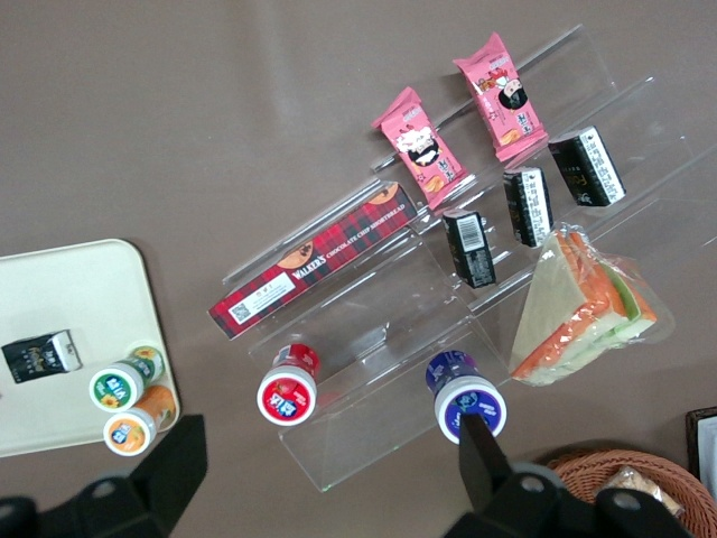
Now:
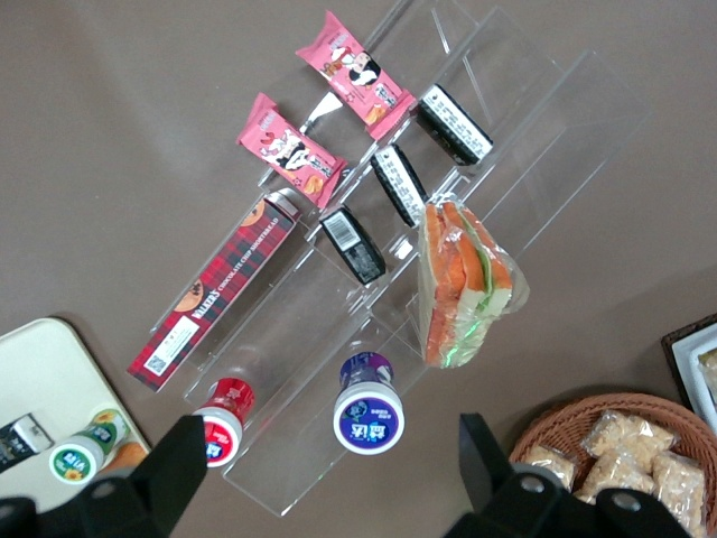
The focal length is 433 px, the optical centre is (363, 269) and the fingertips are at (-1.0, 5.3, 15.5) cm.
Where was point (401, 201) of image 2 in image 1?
[531, 221]
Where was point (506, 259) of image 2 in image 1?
[647, 295]
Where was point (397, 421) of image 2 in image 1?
[499, 420]
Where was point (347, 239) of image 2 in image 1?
[473, 242]
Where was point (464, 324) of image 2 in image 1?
[579, 346]
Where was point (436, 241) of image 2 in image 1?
[578, 263]
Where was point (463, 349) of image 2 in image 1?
[559, 369]
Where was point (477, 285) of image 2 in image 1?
[621, 311]
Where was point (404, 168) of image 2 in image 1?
[543, 192]
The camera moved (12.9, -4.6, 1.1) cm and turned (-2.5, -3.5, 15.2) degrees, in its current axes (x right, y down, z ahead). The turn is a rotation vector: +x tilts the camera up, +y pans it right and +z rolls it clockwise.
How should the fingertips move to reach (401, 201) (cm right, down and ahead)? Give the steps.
Match in image 1: (531, 221)
Lens distortion: small
Corrected for the turn = (531, 221) rotated by (2.5, 3.5, -15.2) degrees = (542, 153)
Shift in x = 542 - 401 = 141 px
Pixels from centre = 542 - 363 = 179 px
Depth = (focal length * move right - pixels from centre * move ahead) / shift = (433 * 12.9 - 179 * 1.1) / 141 = (5585.7 - 196.9) / 141 = 5388.8 / 141 = 38.2 cm
Right of the camera = (x - centre x) * depth / focal length = (401 - 363) * 38.2 / 433 = 3.4 cm
Down from the camera = (y - centre y) * depth / focal length = (201 - 269) * 38.2 / 433 = -6.0 cm
Offset = (right, down, depth) - fingertips = (3.4, -6.0, 38.2) - (-1.0, 5.3, 15.5) = (4.4, -11.3, 22.7) cm
Between the fingers? no
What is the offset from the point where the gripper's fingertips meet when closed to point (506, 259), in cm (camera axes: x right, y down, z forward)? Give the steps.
Match in image 1: (647, 295)
Lens distortion: small
Corrected for the turn = (647, 295) rotated by (2.5, 3.5, -15.2) degrees = (681, 195)
Shift in x = 681 - 506 = 175 px
Pixels from centre = 681 - 363 = 318 px
Depth = (focal length * move right - pixels from centre * move ahead) / shift = (433 * 12.9 - 318 * 1.1) / 175 = (5585.7 - 349.8) / 175 = 5235.9 / 175 = 29.9 cm
Right of the camera = (x - centre x) * depth / focal length = (506 - 363) * 29.9 / 433 = 9.9 cm
Down from the camera = (y - centre y) * depth / focal length = (259 - 269) * 29.9 / 433 = -0.7 cm
Offset = (right, down, depth) - fingertips = (9.9, -0.7, 29.9) - (-1.0, 5.3, 15.5) = (10.9, -6.0, 14.4) cm
Between the fingers? no
